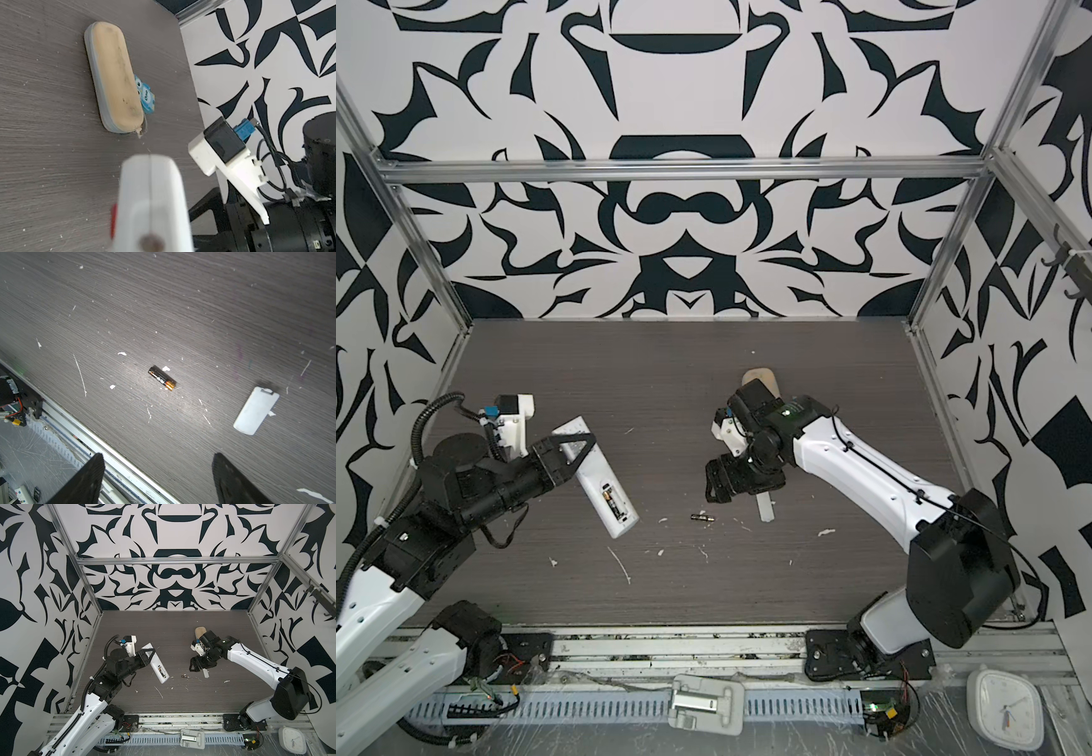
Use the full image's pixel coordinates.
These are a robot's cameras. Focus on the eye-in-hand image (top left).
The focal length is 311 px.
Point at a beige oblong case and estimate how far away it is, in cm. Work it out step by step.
Location: (116, 84)
Edge pixels: (98, 22), (126, 132)
Span in pixels = √((126 - 98)² + (132 - 22)²) = 114 px
Actual span ≈ 17.6 cm
Depth = focal length · actual span / span in pixels = 311 · 17.6 / 114 = 48.0 cm
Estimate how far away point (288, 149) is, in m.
0.763
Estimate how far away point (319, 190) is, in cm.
27.9
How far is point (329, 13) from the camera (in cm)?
75.6
